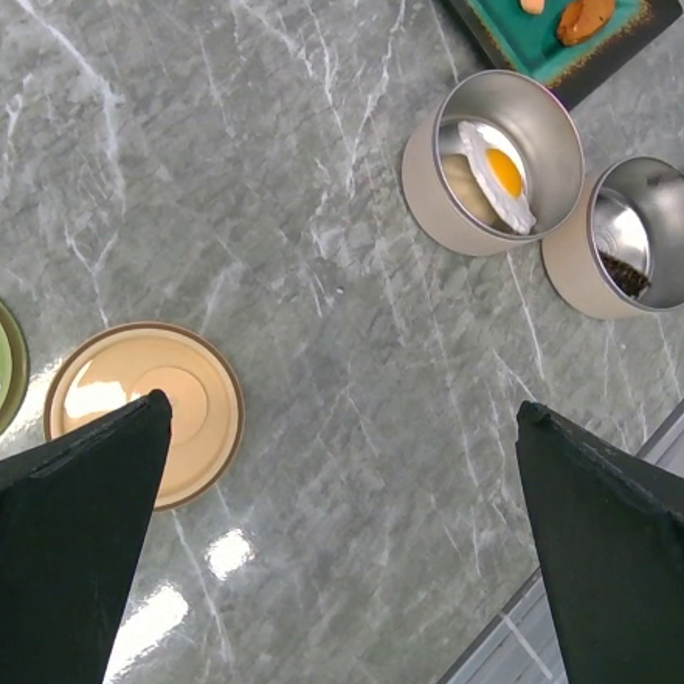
Input: Which side of the fingers is the tray at x=517, y=41 on, and how far over? Report lengths in cm. Use signs: + is right.
Output: +12.0
Input: Would the hand remain short of the tan lid following a 7.7cm forward move along its axis?
Output: Yep
Input: Is the tan lid to your left, gripper-wise?
Output: Yep
